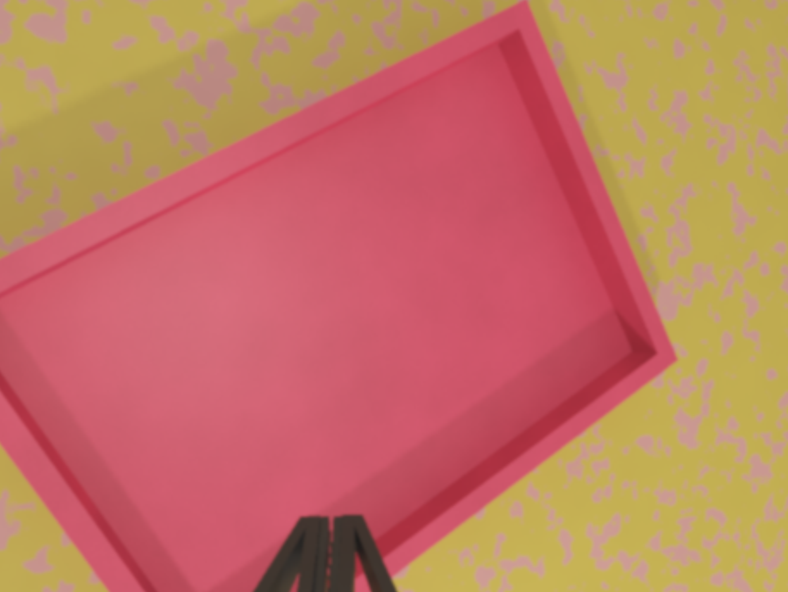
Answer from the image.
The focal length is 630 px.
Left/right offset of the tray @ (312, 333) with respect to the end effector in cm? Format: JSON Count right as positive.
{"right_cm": -1.1}

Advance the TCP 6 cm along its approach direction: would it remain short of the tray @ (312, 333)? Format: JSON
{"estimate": true}

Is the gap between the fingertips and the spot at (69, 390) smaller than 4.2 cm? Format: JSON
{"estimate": false}

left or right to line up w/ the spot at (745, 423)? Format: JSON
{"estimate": "right"}

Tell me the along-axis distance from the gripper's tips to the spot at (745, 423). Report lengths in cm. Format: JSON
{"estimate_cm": 13.3}

